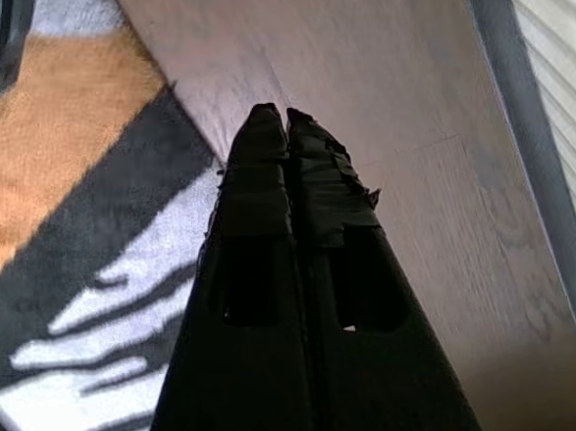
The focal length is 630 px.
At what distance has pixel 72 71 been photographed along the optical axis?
528mm

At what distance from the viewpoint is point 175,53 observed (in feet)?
1.75

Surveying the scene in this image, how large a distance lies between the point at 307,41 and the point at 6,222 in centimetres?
33.4

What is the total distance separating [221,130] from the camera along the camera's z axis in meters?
0.58

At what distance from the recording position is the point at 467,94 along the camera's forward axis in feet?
1.91

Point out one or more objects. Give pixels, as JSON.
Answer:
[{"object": "patterned rug", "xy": [65, 232]}]

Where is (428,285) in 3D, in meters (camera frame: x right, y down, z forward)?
(0.152, 0.076, 0.719)

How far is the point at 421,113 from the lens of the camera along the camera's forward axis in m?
0.59

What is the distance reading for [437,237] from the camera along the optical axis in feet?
2.24

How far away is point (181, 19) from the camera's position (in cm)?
51.8

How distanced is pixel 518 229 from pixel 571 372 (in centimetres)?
24.7

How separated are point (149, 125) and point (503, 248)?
394 mm

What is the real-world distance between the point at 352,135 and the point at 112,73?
230mm

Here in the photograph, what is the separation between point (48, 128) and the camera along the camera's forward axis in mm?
553

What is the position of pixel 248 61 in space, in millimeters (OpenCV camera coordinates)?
(-35, -137, 545)
